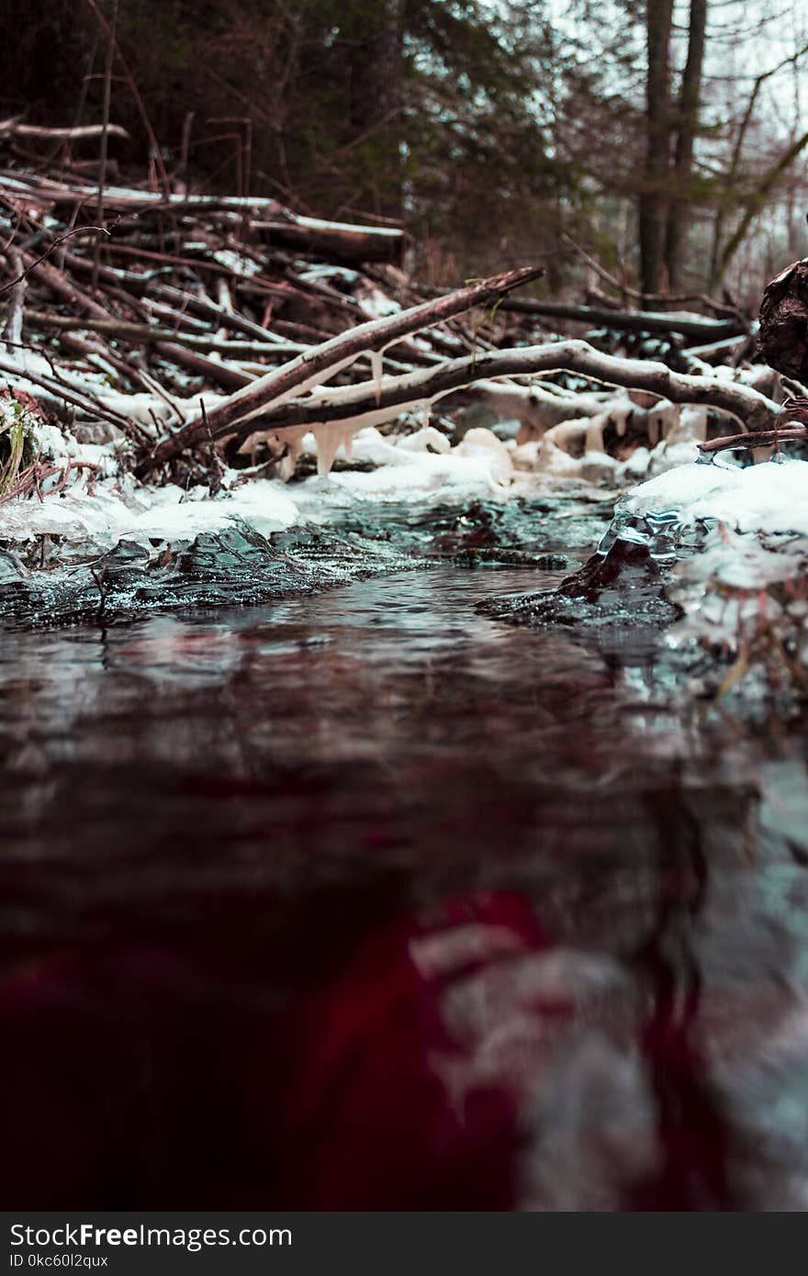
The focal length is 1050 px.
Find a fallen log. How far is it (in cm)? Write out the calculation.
Location: (517, 363)
Edges: (211, 414), (774, 402)
Apparent size = √((774 - 211)² + (414 - 402)²) = 563 px
Real size ≈ 151.7 cm
Depth = focal length · real size / apparent size = 1050 · 151.7 / 563 = 282.9 cm
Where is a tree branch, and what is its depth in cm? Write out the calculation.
Location: (331, 363)
Edges: (136, 470), (542, 267)
Apparent size = √((542 - 136)² + (470 - 267)²) = 454 px
Real size ≈ 118.6 cm
Depth = focal length · real size / apparent size = 1050 · 118.6 / 454 = 274.3 cm
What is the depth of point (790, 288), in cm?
204.9
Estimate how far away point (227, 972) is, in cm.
97.9
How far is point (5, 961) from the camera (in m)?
0.986
